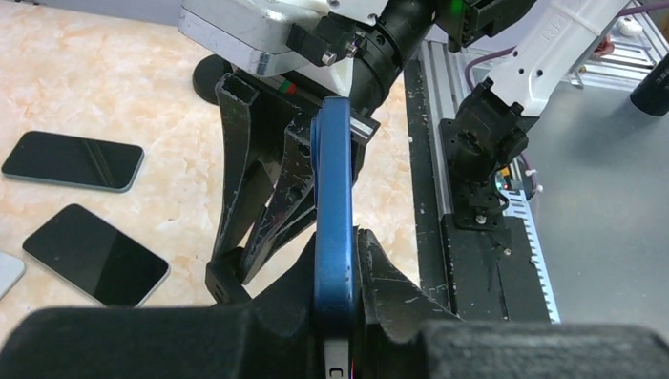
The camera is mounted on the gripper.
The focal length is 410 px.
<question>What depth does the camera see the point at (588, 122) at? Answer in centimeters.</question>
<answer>71.0</answer>
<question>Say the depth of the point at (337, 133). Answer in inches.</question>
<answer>4.1</answer>
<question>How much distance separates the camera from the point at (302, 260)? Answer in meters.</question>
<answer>0.112</answer>
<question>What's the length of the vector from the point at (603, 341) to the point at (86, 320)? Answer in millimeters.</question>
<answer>41</answer>
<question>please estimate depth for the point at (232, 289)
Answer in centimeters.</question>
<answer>24.5</answer>
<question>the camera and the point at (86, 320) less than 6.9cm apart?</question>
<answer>Yep.</answer>
